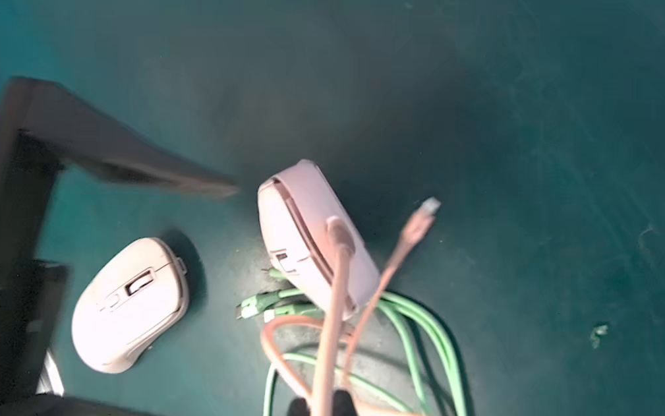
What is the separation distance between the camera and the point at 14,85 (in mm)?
140

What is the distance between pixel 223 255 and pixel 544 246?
193mm

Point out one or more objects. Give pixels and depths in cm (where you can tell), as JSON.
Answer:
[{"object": "pink cable", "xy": [327, 353]}, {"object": "counter", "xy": [564, 79], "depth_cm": 21.9}, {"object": "pink mouse", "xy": [290, 228], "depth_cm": 16.3}]

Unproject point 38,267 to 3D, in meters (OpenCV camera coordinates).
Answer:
(-0.112, 0.020, 0.164)

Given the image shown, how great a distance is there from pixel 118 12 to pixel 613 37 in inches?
13.88

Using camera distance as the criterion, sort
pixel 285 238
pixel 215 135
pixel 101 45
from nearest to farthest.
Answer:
pixel 285 238, pixel 215 135, pixel 101 45

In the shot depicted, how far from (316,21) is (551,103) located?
0.143 m

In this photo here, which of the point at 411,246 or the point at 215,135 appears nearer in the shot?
the point at 411,246

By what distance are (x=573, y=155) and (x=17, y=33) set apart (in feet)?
1.622

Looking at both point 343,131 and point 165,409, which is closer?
point 343,131

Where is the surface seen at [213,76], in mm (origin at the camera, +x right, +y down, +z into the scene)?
(-86, -89, 308)

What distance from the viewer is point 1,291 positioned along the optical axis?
14.4 centimetres

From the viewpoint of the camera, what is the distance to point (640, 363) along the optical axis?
205 millimetres

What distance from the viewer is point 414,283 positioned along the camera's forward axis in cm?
24.5

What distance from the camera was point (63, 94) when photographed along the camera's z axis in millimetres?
144

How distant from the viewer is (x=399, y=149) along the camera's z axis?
251 millimetres

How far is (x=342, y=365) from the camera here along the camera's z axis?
25.9 centimetres

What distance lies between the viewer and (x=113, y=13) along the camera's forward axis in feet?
1.173
